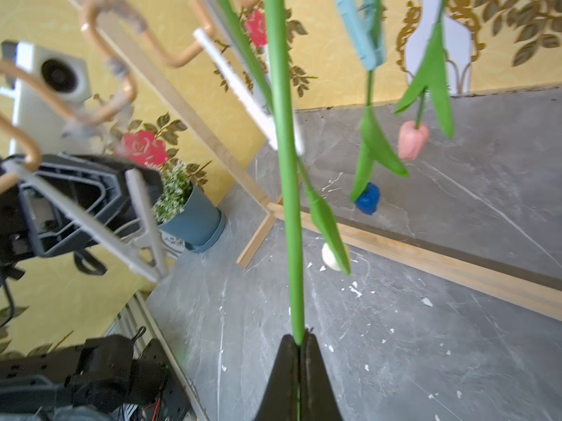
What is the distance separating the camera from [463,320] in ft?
0.903

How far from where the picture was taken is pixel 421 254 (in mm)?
302

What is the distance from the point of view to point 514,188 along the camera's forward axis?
1.065ft

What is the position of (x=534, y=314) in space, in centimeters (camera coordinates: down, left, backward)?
(10.8, -28.0, -24.4)

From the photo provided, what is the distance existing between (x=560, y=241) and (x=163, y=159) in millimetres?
802

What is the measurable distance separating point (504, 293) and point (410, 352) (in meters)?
0.124

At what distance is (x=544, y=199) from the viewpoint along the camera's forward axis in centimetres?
29.7

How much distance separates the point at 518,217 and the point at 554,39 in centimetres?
31.0

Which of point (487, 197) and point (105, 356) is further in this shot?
point (105, 356)

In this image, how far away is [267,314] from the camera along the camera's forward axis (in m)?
0.429

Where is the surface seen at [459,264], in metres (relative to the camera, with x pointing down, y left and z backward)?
(0.060, -0.215, -0.273)

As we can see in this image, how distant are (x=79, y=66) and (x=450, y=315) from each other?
45.2cm

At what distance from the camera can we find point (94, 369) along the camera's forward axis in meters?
0.362

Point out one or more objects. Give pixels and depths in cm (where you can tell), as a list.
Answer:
- green tulip stem (286,181): 6.9 cm
- grey peg (88,215)
- pink tulip (411,140)

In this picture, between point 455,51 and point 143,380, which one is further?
point 455,51

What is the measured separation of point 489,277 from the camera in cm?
24.9

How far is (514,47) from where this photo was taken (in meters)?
0.402

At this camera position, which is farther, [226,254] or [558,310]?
[226,254]
